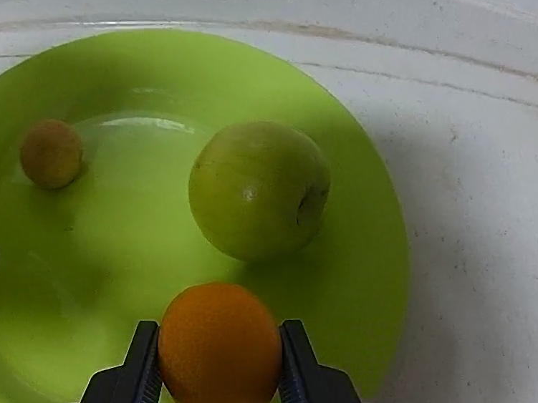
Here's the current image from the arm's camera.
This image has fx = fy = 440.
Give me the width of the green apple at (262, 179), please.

47 mm

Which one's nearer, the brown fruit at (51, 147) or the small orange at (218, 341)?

The small orange

